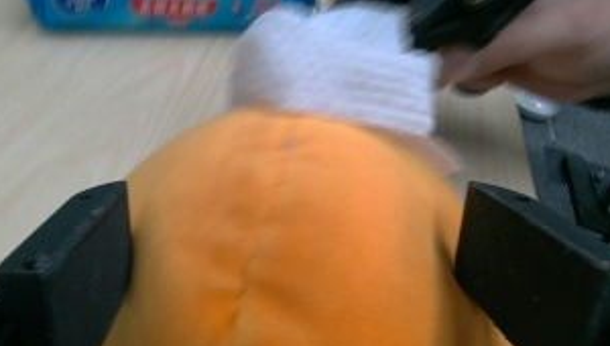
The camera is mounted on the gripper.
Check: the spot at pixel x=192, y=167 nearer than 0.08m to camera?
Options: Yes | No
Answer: No
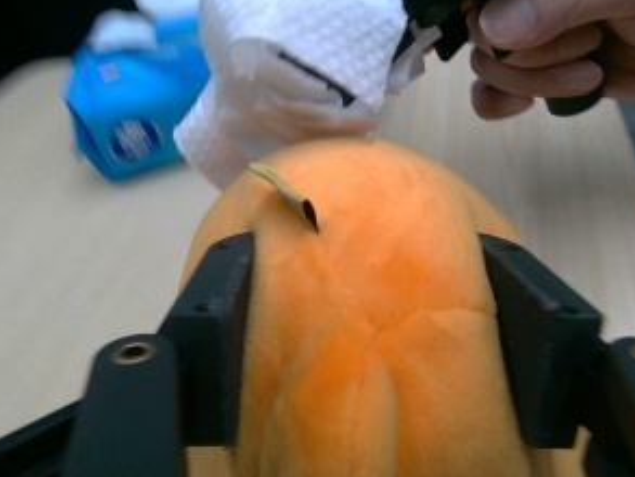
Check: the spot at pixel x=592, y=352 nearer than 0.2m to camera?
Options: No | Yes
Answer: Yes
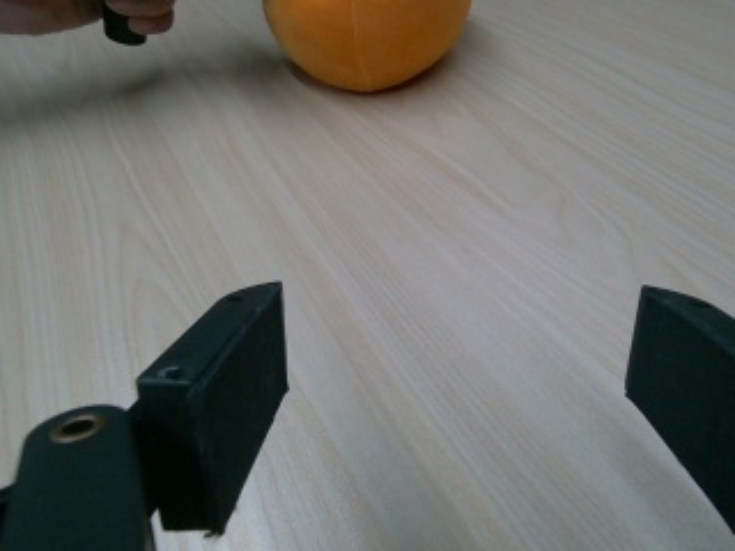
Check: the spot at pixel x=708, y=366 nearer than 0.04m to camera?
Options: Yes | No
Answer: No
